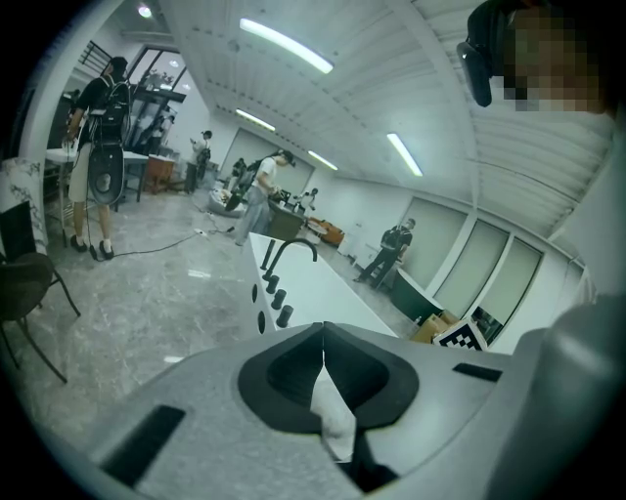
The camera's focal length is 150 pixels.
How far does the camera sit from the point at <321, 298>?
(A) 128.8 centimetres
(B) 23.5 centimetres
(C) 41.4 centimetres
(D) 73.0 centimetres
A
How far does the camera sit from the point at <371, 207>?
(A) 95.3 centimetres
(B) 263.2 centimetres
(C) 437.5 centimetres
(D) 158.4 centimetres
C
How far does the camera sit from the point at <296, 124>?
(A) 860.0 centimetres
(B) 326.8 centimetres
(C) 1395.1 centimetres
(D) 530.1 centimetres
B
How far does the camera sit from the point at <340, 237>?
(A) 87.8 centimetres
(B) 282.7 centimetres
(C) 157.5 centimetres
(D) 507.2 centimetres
D
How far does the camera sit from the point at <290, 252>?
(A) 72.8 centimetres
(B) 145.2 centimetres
B
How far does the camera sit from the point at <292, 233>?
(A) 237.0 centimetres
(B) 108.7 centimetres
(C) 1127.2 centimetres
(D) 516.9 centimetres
A
